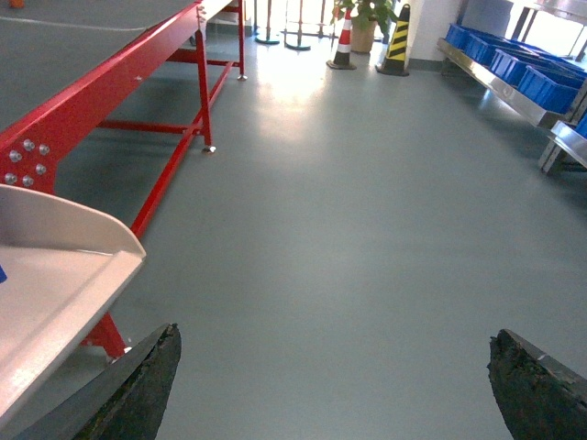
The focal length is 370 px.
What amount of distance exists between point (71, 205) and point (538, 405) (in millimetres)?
309

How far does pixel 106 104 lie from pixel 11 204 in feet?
2.63

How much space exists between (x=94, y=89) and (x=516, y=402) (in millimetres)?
1064

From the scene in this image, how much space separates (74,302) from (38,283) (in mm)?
43

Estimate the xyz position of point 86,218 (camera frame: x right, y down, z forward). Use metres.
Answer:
(-0.167, -0.008, 0.283)

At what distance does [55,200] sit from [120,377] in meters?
0.26

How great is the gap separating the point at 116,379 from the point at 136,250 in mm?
238

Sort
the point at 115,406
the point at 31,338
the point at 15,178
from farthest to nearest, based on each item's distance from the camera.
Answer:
the point at 15,178
the point at 31,338
the point at 115,406

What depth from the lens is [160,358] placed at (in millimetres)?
91

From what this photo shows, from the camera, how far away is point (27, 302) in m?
0.25

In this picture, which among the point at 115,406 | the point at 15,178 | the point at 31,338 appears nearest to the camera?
the point at 115,406

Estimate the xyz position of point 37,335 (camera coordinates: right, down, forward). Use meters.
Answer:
(-0.166, 0.067, 0.228)

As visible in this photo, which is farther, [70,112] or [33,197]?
[70,112]

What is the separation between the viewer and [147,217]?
1.52 meters

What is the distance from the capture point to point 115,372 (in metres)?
0.08

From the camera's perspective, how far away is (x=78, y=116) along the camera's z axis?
0.84 meters

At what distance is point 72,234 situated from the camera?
0.29m

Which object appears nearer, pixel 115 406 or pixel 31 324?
pixel 115 406

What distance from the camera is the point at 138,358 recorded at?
3.29 inches

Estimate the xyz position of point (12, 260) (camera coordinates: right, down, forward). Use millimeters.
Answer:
(-222, 25, 279)

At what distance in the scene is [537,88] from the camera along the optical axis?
2.37 meters

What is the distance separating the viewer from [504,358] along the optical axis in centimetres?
9.9

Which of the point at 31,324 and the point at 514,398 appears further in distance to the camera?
the point at 31,324
